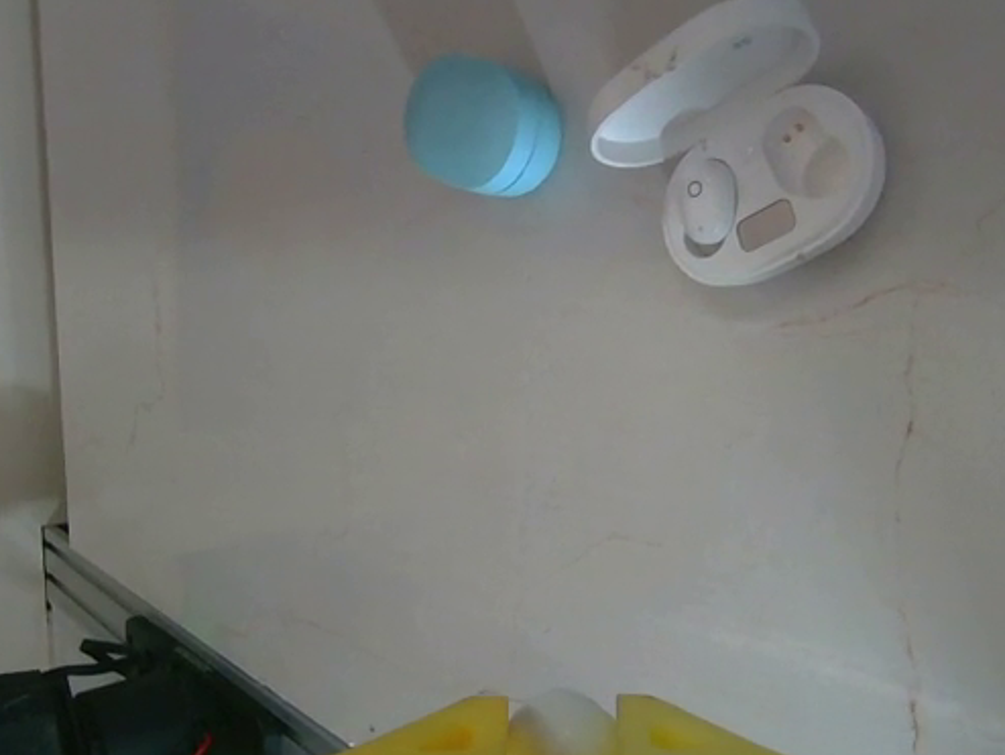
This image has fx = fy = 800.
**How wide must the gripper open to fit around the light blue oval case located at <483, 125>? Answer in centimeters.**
3.9 cm

